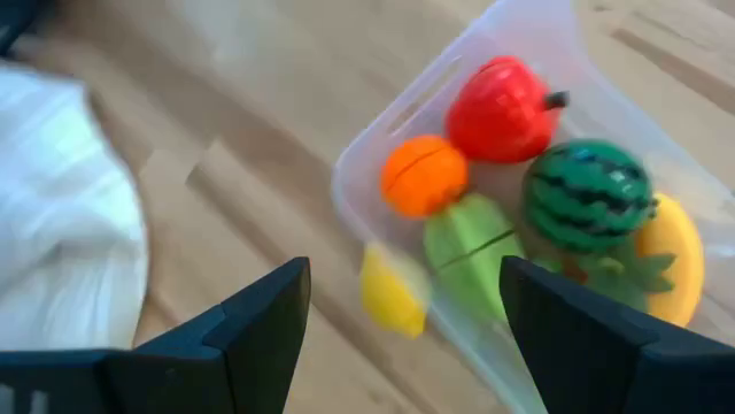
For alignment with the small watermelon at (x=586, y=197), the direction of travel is right.
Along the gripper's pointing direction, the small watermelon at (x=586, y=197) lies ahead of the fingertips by 7.3 cm.
